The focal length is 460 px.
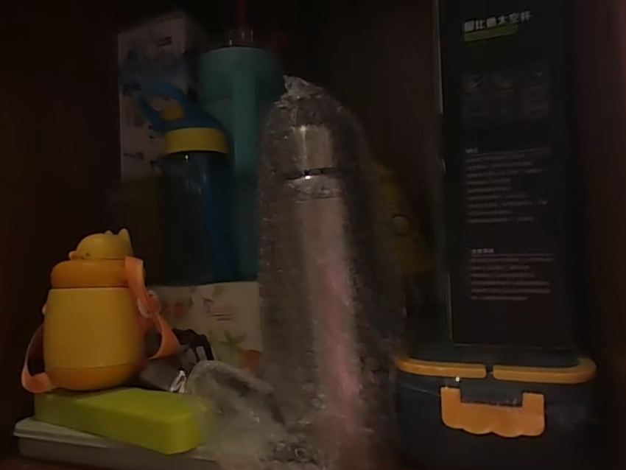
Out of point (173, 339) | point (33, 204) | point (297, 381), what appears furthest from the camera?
point (33, 204)

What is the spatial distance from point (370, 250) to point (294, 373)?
101mm

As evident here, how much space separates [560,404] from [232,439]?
210 millimetres

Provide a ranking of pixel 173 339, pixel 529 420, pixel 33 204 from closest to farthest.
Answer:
pixel 529 420 < pixel 173 339 < pixel 33 204

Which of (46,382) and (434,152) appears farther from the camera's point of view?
(46,382)

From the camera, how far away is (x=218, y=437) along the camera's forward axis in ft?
1.05

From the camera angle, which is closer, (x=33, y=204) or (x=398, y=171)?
(x=398, y=171)

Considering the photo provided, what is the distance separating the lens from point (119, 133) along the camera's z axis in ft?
1.80

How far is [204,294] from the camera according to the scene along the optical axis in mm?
428

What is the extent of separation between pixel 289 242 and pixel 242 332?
4.85 inches

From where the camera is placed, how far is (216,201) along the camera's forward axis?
45.3 centimetres

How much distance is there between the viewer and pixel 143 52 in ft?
1.79

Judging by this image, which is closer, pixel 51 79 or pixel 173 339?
pixel 173 339

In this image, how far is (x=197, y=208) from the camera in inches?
17.59

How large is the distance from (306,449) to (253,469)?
3.6 centimetres

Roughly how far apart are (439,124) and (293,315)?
0.17 m

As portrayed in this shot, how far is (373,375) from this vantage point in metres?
0.31

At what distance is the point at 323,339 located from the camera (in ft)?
1.03

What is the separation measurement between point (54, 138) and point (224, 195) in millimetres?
172

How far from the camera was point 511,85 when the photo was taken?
30.7 cm

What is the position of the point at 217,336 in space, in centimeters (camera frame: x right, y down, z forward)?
(-8.7, 9.3, 42.3)

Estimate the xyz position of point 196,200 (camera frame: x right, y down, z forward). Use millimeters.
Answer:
(-113, -33, 447)

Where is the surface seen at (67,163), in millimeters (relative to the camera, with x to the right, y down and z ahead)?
(-246, -72, 462)
